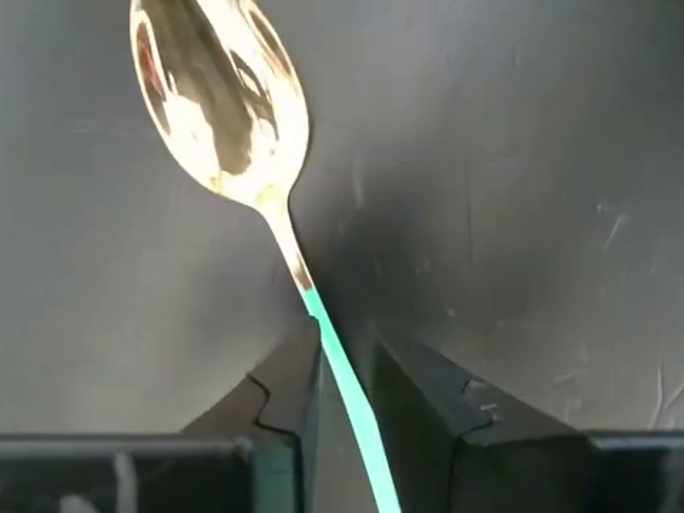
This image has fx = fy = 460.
At which pixel can you see a green handle, and how far away, in centimetres? x=346, y=392, 15 centimetres
What is the distance between the camera and pixel x=34, y=81? I need it in centimetres. A rough figure will do. 14 centimetres
Locate the spoon and estimate the distance from the camera (centimetres). x=218, y=93, 14 centimetres
What's the camera depth reading for pixel x=322, y=101? I need it in centimetres. A rough figure will do. 14 centimetres
